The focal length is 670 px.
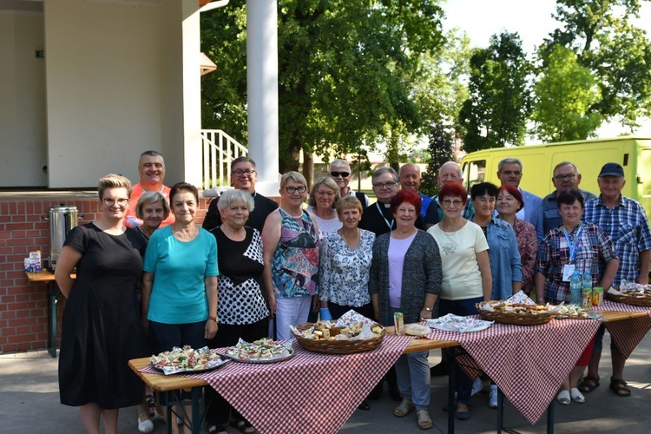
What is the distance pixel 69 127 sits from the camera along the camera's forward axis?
10008 mm

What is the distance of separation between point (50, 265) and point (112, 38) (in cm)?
464

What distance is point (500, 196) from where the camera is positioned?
5.49 meters

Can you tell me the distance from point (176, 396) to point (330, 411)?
85 centimetres

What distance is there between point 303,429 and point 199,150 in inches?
256

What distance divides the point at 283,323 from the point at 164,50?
21.5 feet

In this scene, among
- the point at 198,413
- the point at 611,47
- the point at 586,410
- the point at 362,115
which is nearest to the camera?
the point at 198,413

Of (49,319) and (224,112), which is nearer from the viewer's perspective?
(49,319)

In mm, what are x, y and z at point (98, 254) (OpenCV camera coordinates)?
(-1344, 224, 3969)

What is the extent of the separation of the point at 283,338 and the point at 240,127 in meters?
14.9

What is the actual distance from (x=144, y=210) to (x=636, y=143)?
788cm

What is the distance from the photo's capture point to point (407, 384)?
5.17 m

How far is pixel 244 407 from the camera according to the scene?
350cm

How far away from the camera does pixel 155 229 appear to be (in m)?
4.59

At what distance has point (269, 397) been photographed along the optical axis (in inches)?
141

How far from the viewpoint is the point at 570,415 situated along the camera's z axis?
517 centimetres

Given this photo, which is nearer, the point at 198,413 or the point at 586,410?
the point at 198,413

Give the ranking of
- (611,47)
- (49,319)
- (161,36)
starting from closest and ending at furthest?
1. (49,319)
2. (161,36)
3. (611,47)

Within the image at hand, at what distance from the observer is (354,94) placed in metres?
18.5

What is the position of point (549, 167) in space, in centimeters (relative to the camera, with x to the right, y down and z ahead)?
(384, -85, 1148)

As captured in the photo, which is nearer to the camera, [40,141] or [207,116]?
[40,141]

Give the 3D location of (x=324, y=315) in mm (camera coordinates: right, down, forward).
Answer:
(-10, 738, 5020)

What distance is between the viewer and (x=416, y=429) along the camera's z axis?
4.86 metres
